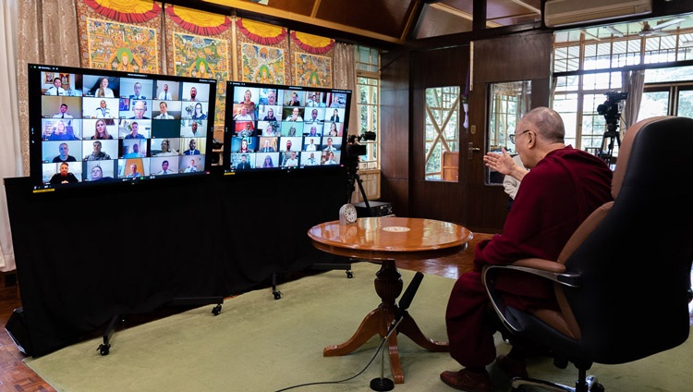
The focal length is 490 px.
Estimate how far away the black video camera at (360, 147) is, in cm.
460.2
